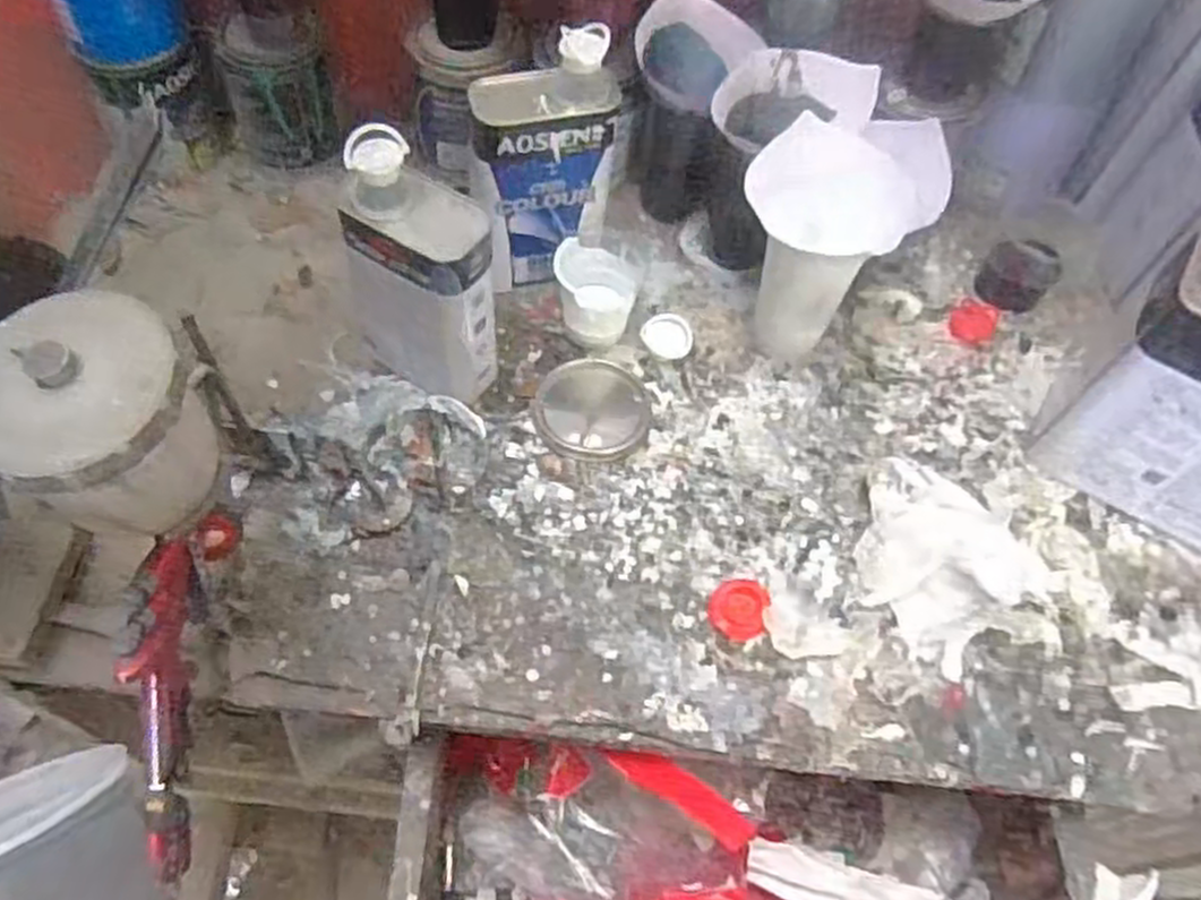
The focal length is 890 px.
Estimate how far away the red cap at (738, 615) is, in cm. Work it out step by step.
Edge pixels: (738, 577), (738, 645)
True span ~ 4.8 cm
Span in pixels = 645 - 577 = 68 px
Distance from the camera = focal length * true span / span in pixels = 890 * 4.8 / 68 = 62.8 cm
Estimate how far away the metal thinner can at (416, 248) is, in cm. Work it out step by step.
Edge pixels: (396, 129), (407, 381)
True span ~ 19.4 cm
Span in pixels = sqrt((407 - 396)**2 + (381 - 129)**2) = 252 px
Distance from the camera = focal length * true span / span in pixels = 890 * 19.4 / 252 = 68.5 cm
